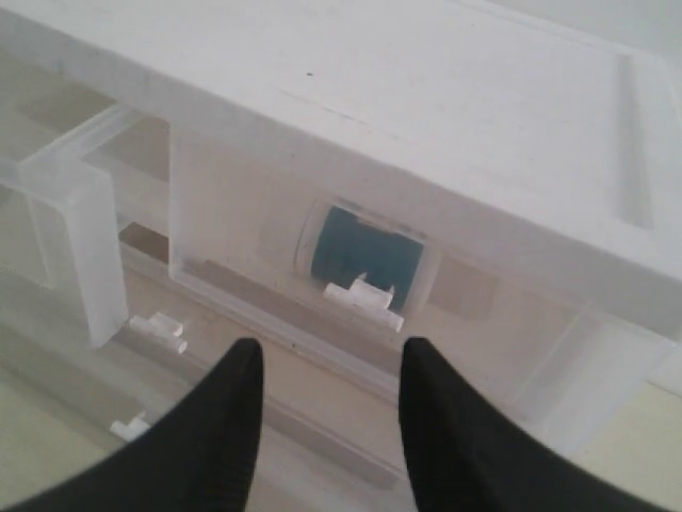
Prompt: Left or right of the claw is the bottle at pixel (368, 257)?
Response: right

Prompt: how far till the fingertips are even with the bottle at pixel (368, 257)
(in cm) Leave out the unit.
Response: 7.4

